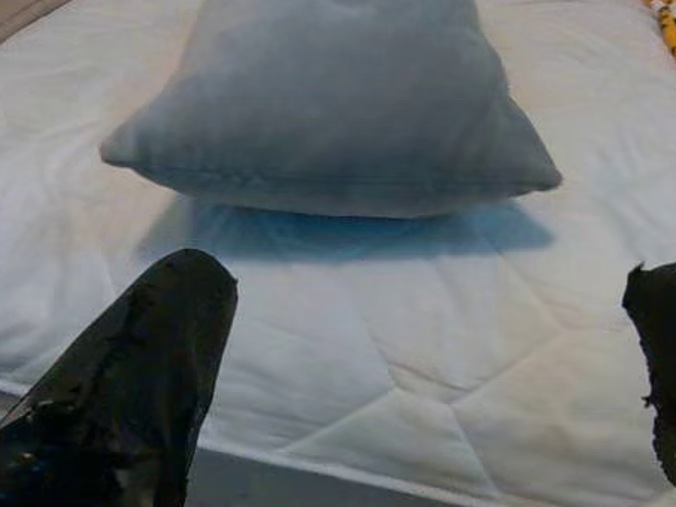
[INFO] distance camera to the spot at (55, 301): 0.414 m.
[INFO] the spot at (599, 30) depth estimate: 0.670 m.
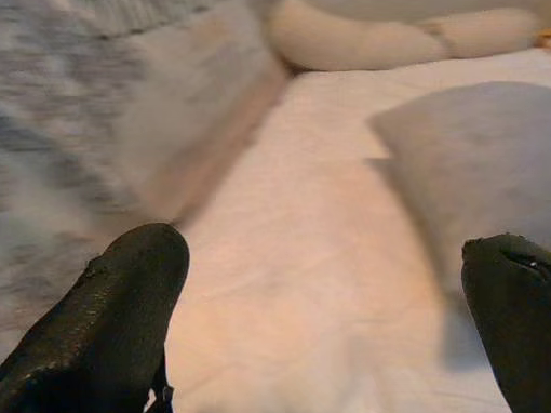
[INFO] distance camera to the spot at (14, 320): 0.382 m.
[INFO] the spot at (268, 358) depth estimate: 0.410 m.
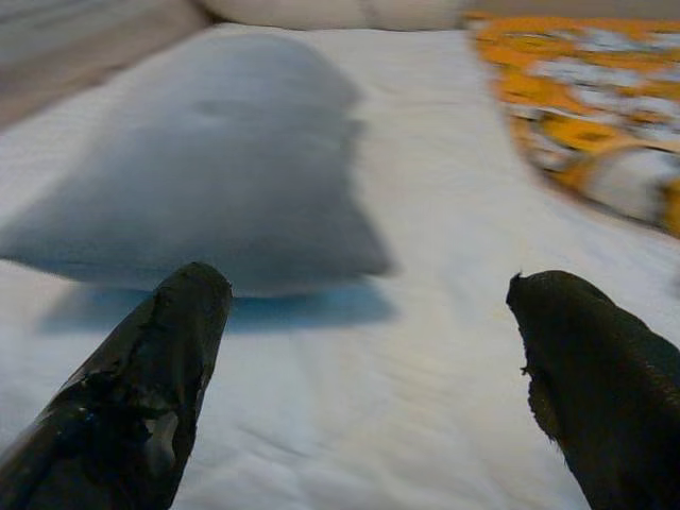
[INFO] distance camera to the spot at (616, 54): 0.878 m.
[INFO] the spot at (468, 474) depth estimate: 0.272 m.
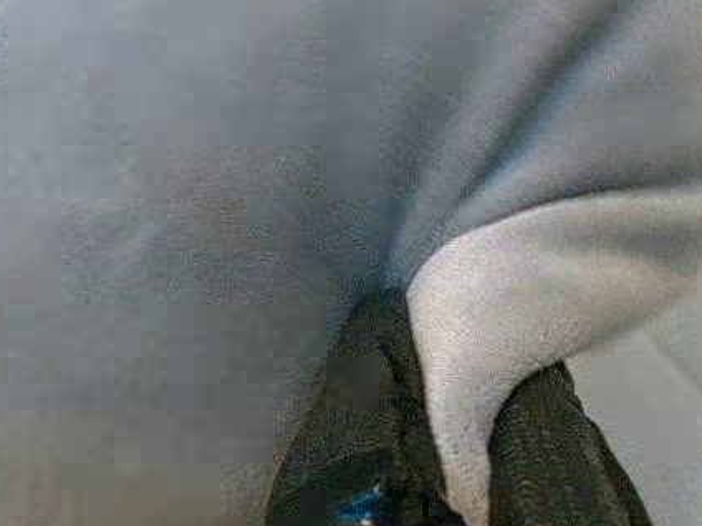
[INFO] distance camera to the spot at (78, 108): 0.084 m.
[INFO] the spot at (290, 149) depth estimate: 0.087 m.
